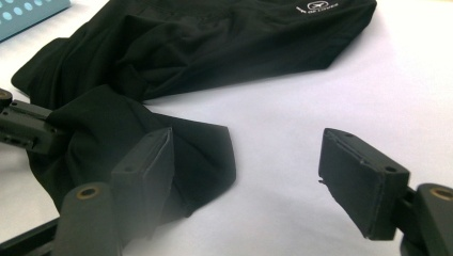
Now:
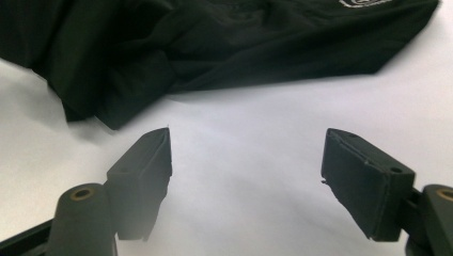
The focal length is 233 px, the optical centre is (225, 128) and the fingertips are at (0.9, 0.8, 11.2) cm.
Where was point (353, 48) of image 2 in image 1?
[305, 48]
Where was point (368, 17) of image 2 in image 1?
[318, 20]
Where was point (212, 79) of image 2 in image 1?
[178, 83]
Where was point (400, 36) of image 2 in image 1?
[345, 35]
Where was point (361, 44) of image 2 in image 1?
[312, 43]
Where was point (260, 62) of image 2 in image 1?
[223, 65]
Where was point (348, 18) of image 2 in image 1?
[302, 22]
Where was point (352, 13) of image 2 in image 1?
[305, 17]
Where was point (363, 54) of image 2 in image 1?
[314, 53]
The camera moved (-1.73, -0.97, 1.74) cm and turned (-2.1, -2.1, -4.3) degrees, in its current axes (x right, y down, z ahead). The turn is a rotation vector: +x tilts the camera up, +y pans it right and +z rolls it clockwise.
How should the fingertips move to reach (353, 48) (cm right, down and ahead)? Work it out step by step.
Same point in image 1: (305, 48)
Lens distortion: small
Without the rotation = (305, 48) rotated by (2.1, 2.1, 4.3) degrees = (322, 44)
Parallax in x = 322 − 353 = -31 px
Pixels from centre = 322 − 225 = 97 px
Depth = (focal length × move right − pixels from centre × move ahead) ÷ parallax = (233 × (-1.73) − 97 × 1.74) ÷ (-31) = (-403.09 − 168.78) ÷ (-31) = -571.87 ÷ (-31) = 18.4 cm
Right of the camera = (x − centre x) × depth ÷ focal length = (353 − 225) × 18.4 ÷ 233 = 10.1 cm
Down from the camera = (y − centre y) × depth ÷ focal length = (48 − 128) × 18.4 ÷ 233 = -6.3 cm
Offset = (right, down, depth) − fingertips = (10.1, -6.3, 18.4) − (0.9, 0.8, 11.2) = (9.2, -7.1, 7.2) cm
If I closed now, would that point be between the fingertips? no
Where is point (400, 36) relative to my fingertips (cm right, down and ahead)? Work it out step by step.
Same point in image 1: (345, 35)
Lens distortion: small
Without the rotation = (345, 35) rotated by (2.1, 2.1, 4.3) degrees = (365, 33)
Parallax in x = 365 − 400 = -35 px
Pixels from centre = 365 − 225 = 140 px
Depth = (focal length × move right − pixels from centre × move ahead) ÷ parallax = (233 × (-1.73) − 140 × 1.74) ÷ (-35) = (-403.09 − 243.6) ÷ (-35) = -646.69 ÷ (-35) = 18.5 cm
Right of the camera = (x − centre x) × depth ÷ focal length = (400 − 225) × 18.5 ÷ 233 = 13.9 cm
Down from the camera = (y − centre y) × depth ÷ focal length = (36 − 128) × 18.5 ÷ 233 = -7.3 cm
Offset = (right, down, depth) − fingertips = (13.9, -7.3, 18.5) − (0.9, 0.8, 11.2) = (13.0, -8.1, 7.3) cm
If I closed now, would that point be between the fingertips? no
